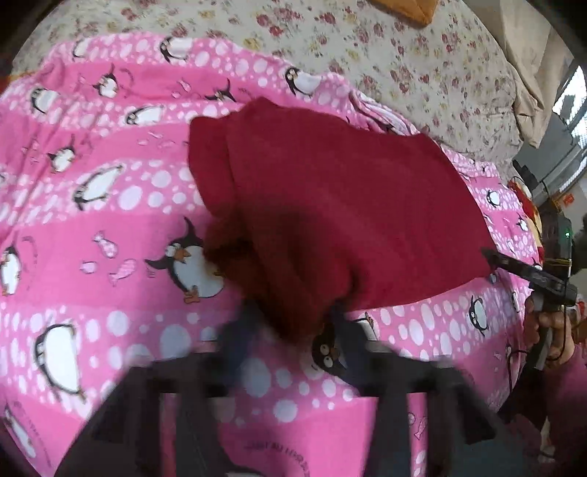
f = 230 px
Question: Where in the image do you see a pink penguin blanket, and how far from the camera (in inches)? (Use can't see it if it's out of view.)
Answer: (109, 228), 5 inches

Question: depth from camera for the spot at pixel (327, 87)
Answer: 10 inches.

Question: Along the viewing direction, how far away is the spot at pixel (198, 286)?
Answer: The depth is 5 inches.

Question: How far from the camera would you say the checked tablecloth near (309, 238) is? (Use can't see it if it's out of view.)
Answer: can't see it

